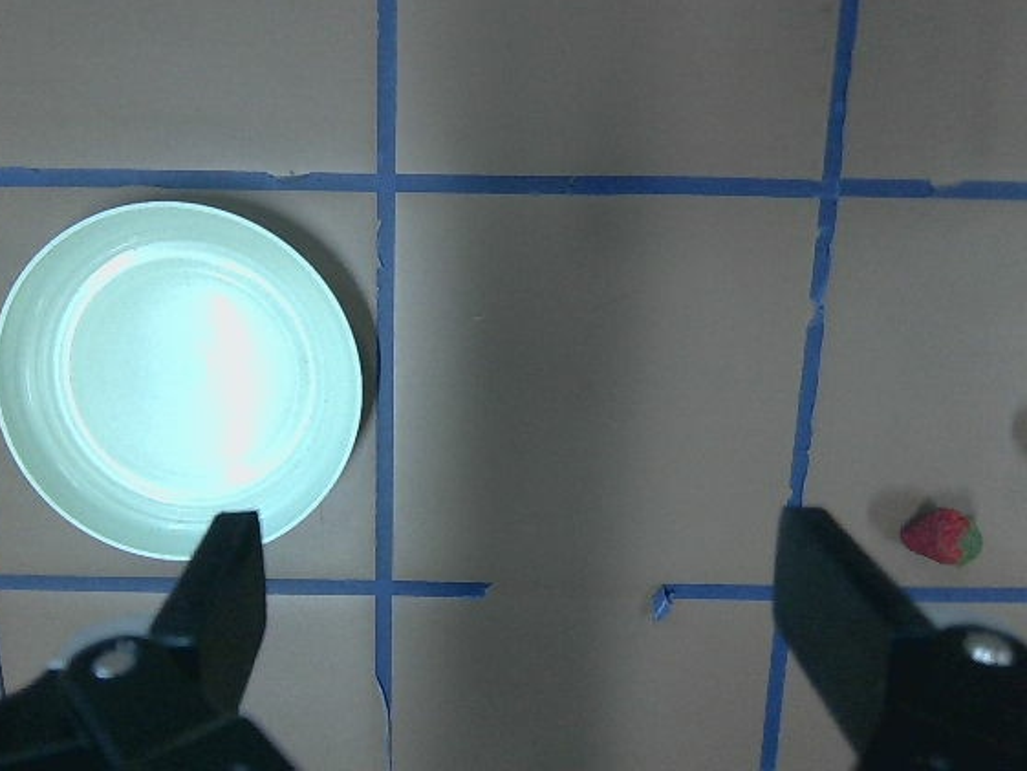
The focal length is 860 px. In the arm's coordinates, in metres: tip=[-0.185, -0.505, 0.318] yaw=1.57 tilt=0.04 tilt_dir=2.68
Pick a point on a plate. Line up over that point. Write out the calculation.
Plate: at (174, 367)
Going straight down, the gripper lands at: (480, 301)
Gap right in the picture ≈ -0.170 m
Gap up in the picture ≈ -0.033 m
Picture right, in the arm's axes = (cos(yaw), sin(yaw)) = (cos(1.57), sin(1.57)) = (0.001, 1.000)
Picture up, in the arm's axes = (-sin(yaw), cos(yaw)) = (-1.000, 0.001)
Move = gap right × picture right + gap up × picture up = -0.170 × (0.001, 1.000) + (-0.033) × (-1.000, 0.001) = (0.033, -0.170) m
New position = tip + move = (-0.185, -0.505) + (0.033, -0.170) = (-0.152, -0.675) m
Distance to move = √(0.033² + (-0.170)²) = 0.173 m
Already lined up (within 0.02 m)? 0.173 ≥ 0.02, so no
